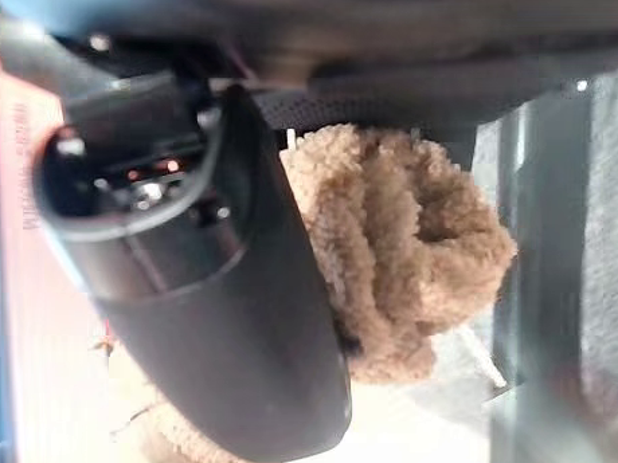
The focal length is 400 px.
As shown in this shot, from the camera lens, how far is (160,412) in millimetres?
129

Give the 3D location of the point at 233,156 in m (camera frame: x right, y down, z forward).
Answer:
(-0.012, -0.012, 0.064)

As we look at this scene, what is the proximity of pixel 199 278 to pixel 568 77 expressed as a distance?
7.0 cm

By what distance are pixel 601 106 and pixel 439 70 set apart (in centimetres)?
61.0

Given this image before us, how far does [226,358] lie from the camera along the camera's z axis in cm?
7.4

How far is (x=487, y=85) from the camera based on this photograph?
69 mm

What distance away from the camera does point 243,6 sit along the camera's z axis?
53mm

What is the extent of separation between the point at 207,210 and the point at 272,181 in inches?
0.59

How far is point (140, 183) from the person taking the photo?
0.063 meters

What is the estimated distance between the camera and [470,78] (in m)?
0.067

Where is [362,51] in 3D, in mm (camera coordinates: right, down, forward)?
(8, -27, 62)

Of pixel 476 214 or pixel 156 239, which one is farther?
pixel 476 214

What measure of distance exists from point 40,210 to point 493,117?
0.258 feet

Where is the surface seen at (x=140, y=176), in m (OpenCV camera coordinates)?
(-0.025, -0.008, 0.064)

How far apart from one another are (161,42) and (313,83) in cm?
2.5

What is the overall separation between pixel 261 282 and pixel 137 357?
0.025 metres

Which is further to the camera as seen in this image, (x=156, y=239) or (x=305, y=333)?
(x=305, y=333)

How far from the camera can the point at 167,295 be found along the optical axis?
0.213 feet

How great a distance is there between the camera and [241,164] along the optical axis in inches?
2.58

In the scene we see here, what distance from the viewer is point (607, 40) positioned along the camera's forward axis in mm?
56
